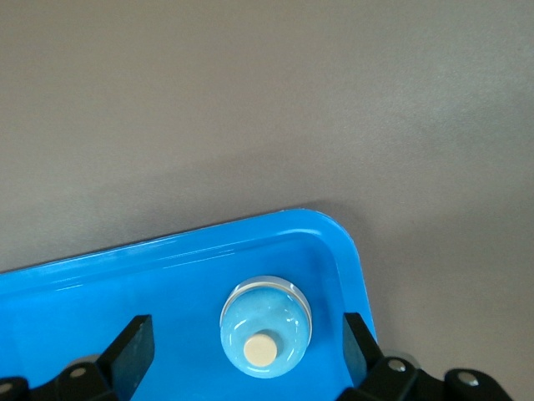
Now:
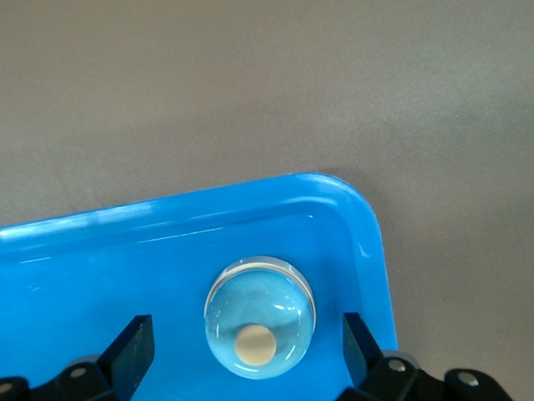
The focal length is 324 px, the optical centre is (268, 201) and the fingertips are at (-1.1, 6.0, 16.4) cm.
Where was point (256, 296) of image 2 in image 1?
[260, 309]
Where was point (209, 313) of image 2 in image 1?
[224, 324]
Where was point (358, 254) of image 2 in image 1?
[341, 273]
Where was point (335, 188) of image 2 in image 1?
[319, 221]
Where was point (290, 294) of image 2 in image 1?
[289, 307]
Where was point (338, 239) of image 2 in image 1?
[326, 260]
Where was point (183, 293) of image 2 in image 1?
[203, 308]
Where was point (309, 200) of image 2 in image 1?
[299, 232]
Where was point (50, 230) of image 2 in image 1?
[86, 263]
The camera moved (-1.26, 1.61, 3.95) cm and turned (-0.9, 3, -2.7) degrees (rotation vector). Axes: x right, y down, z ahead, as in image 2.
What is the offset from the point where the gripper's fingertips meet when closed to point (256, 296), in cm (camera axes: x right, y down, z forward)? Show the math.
In image 1: (260, 309)
Lens distortion: small
With the camera's turn undone = (260, 309) rotated by (0.9, -3, 2.7) degrees = (238, 303)
Disparity in x = 238 - 256 = -18 px
Pixels from centre = 238 - 268 = -30 px
Depth = (focal length * move right - pixels from centre * move ahead) / disparity = (324 * (-1.26) - (-30) * 3.95) / (-18) = (-408.24 - (-118.5)) / (-18) = -289.74 / (-18) = 16.1 cm
Right of the camera = (x - centre x) * depth / focal length = (256 - 268) * 16.1 / 324 = -0.6 cm
Down from the camera = (y - centre y) * depth / focal length = (296 - 201) * 16.1 / 324 = 4.7 cm
From the fingertips = (right, down, depth) - fingertips = (-0.6, 4.7, 16.1) - (-1.1, 6.0, 16.4) = (0.5, -1.3, -0.3) cm
Would closing now pinch that exact spot? maybe
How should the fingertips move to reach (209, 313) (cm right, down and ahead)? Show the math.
In image 1: (224, 324)
Lens distortion: small
With the camera's turn undone = (224, 324) rotated by (0.9, -3, 2.7) degrees = (201, 317)
Disparity in x = 201 - 209 = -8 px, too small to triangulate
Estimated depth: about 16.8 cm
Right of the camera = (x - centre x) * depth / focal length = (209 - 268) * 16.8 / 324 = -3.1 cm
Down from the camera = (y - centre y) * depth / focal length = (313 - 201) * 16.8 / 324 = 5.8 cm
From the fingertips = (right, down, depth) - fingertips = (-3.1, 5.8, 16.8) - (-1.1, 6.0, 16.4) = (-2.0, -0.2, 0.4) cm
Would closing now pinch that exact spot? yes
